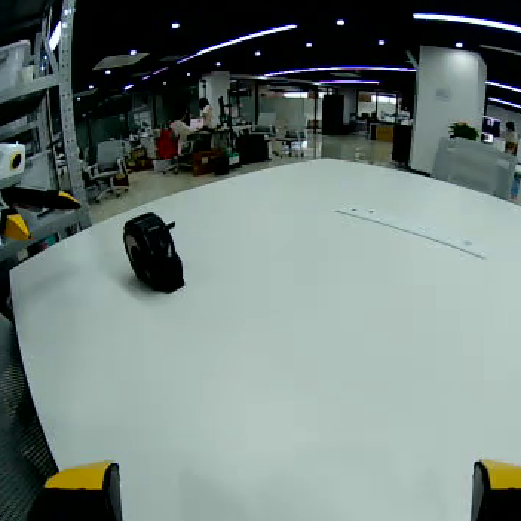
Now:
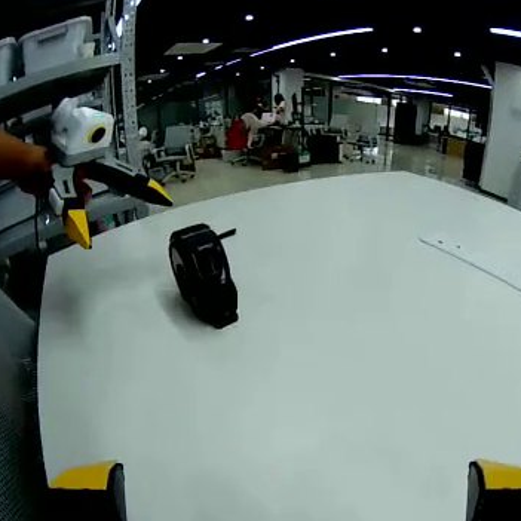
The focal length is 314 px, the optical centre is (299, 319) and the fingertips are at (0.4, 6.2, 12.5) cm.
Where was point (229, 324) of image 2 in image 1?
[178, 288]
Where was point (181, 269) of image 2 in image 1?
[136, 250]
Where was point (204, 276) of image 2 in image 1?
[154, 252]
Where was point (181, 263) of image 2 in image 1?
[135, 245]
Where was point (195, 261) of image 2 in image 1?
[146, 241]
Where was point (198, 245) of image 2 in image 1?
[148, 227]
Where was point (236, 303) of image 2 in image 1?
[182, 272]
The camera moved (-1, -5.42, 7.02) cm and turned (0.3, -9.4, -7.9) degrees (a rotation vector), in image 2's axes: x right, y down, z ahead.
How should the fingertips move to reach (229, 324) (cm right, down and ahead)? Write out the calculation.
Match in image 1: (178, 288)
Lens distortion: small
With the camera's turn undone = (178, 288) rotated by (-0.3, 9.4, 7.9) degrees = (239, 279)
Parallax in y = 279 - 324 = -45 px
Pixels from centre = 279 - 319 = -40 px
Depth = (focal length * move down - pixels from centre * move ahead) / parallax = (314 * (-5.42) - (-40) * 7.02) / (-45) = (-1701.88 - (-280.8)) / (-45) = -1421.08 / (-45) = 31.6 cm
Right of the camera = (x - centre x) * depth / focal length = (229 - 299) * 31.6 / 314 = -7.0 cm
Down from the camera = (y - centre y) * depth / focal length = (324 - 319) * 31.6 / 314 = 0.5 cm
Offset = (right, down, depth) - fingertips = (-7.0, 0.5, 31.6) - (0.4, 6.2, 12.5) = (-7.4, -5.7, 19.1) cm
Between the fingers? no
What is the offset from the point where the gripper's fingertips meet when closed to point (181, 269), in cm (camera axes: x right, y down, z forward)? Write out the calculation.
Match in image 1: (136, 250)
Lens distortion: too large to triangulate
Depth ~ 29.7 cm
Right of the camera ~ -11.8 cm
Down from the camera ~ -5.1 cm
Offset = (right, down, depth) - fingertips = (-11.8, -5.1, 29.7) - (0.4, 6.2, 12.5) = (-12.2, -11.3, 17.2) cm
Between the fingers? no
